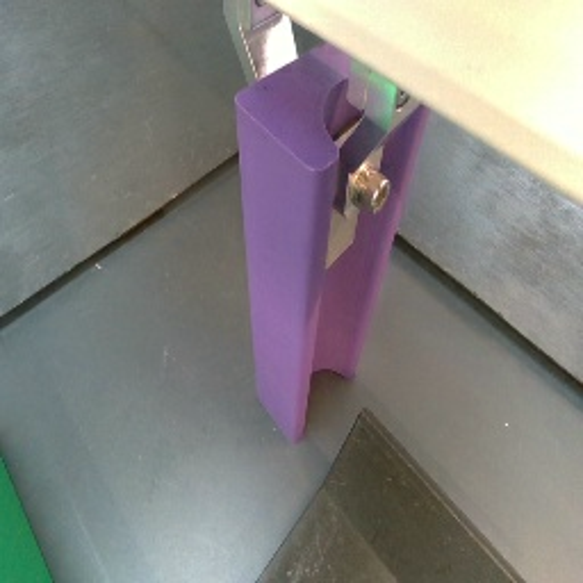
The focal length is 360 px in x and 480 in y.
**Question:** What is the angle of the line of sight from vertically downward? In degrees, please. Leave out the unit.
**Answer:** 39

